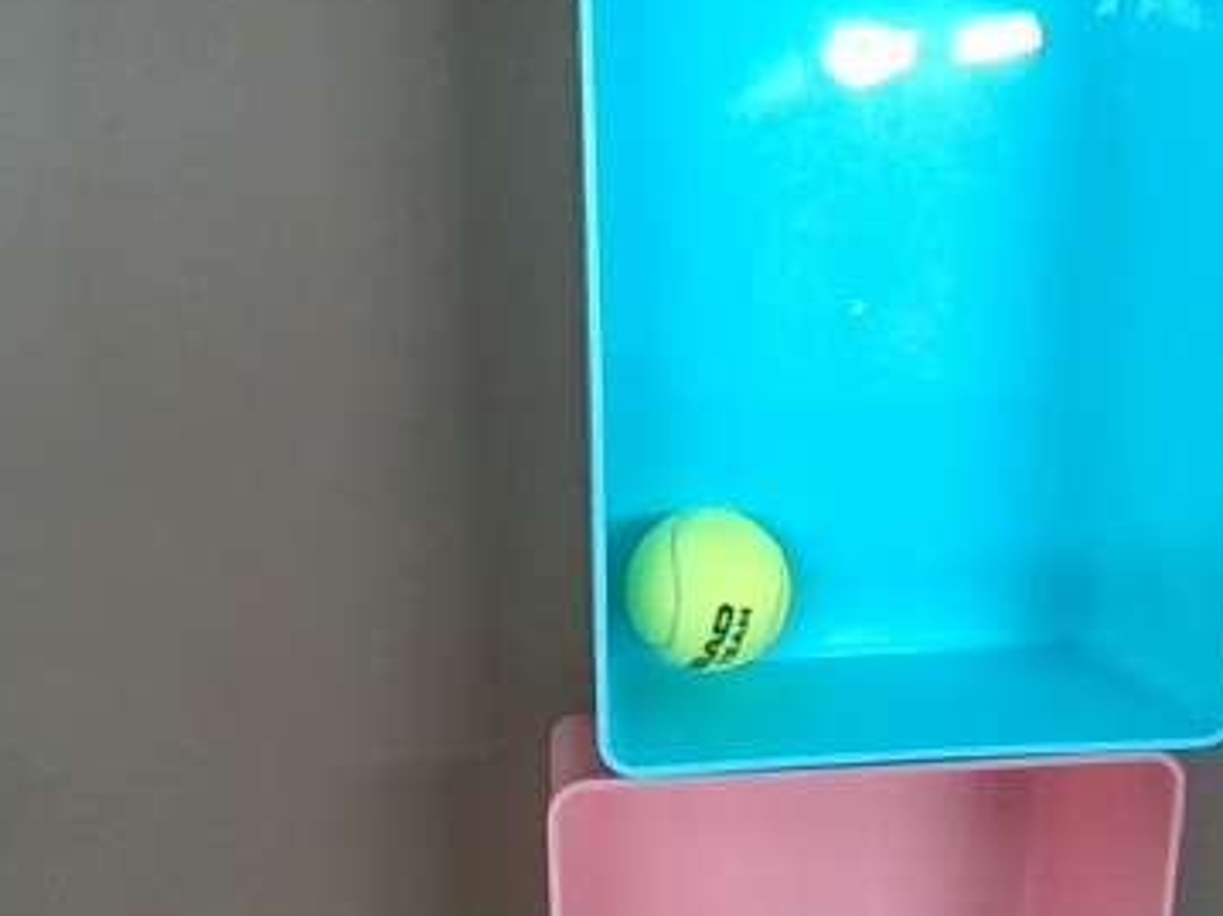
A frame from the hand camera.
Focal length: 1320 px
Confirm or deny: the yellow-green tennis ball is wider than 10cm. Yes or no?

No.

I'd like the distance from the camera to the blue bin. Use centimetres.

51.8

